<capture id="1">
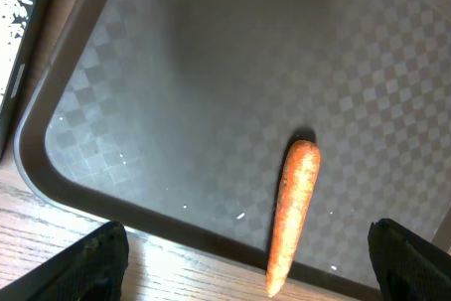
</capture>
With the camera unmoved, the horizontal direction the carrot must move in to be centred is left.
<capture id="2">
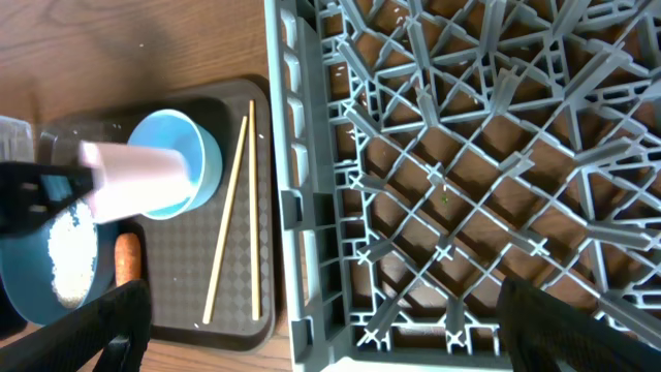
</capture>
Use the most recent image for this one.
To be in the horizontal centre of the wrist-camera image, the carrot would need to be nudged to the right.
